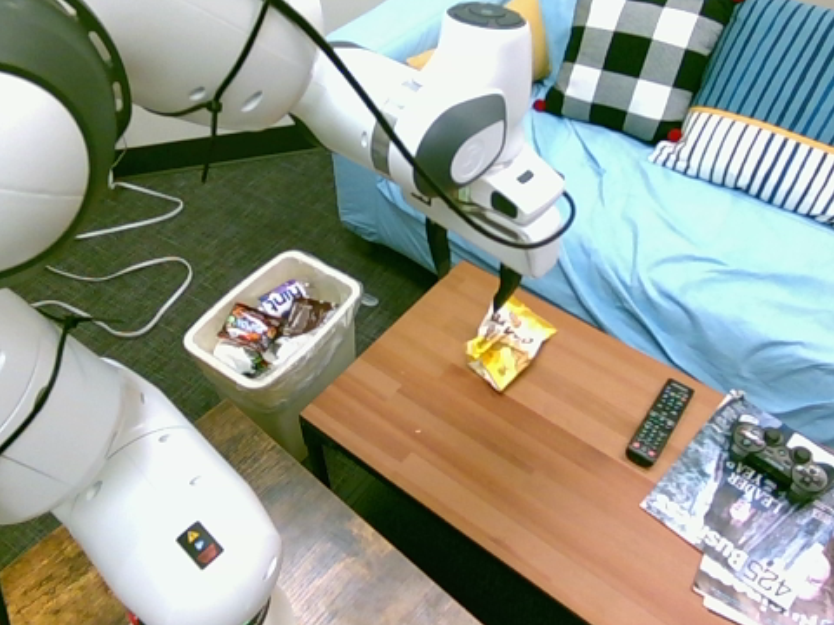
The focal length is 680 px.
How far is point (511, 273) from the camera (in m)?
0.739
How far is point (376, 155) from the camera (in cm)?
57.2
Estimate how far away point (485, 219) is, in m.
0.711
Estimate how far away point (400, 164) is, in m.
0.557
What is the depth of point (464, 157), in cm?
55.8
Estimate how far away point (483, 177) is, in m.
0.648
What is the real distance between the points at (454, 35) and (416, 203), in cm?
25.0
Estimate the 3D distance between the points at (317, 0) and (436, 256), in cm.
47.7
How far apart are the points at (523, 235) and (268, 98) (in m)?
0.356
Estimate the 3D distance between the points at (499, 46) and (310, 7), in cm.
24.0
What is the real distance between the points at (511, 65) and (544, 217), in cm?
15.6
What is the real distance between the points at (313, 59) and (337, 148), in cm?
23.0
